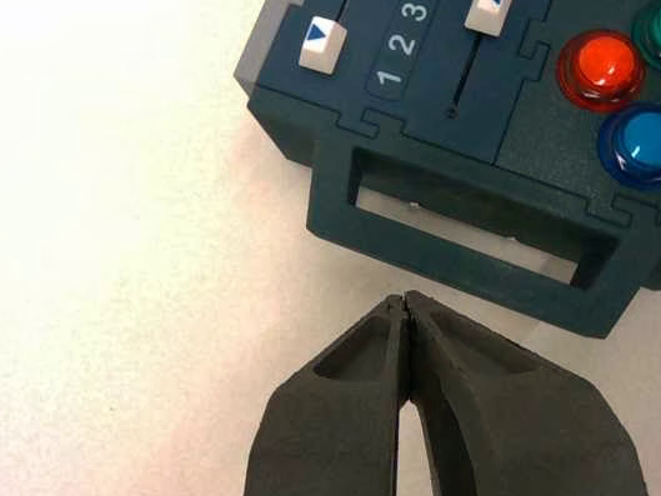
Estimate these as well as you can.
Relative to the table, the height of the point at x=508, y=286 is 9 cm.
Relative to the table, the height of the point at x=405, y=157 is 9 cm.
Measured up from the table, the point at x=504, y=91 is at 9 cm.
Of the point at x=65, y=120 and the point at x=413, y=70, the point at x=65, y=120 is lower.
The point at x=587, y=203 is 9 cm above the table.
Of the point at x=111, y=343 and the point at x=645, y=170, the point at x=645, y=170 is higher.
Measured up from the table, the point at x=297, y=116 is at 9 cm.
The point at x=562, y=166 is 9 cm above the table.
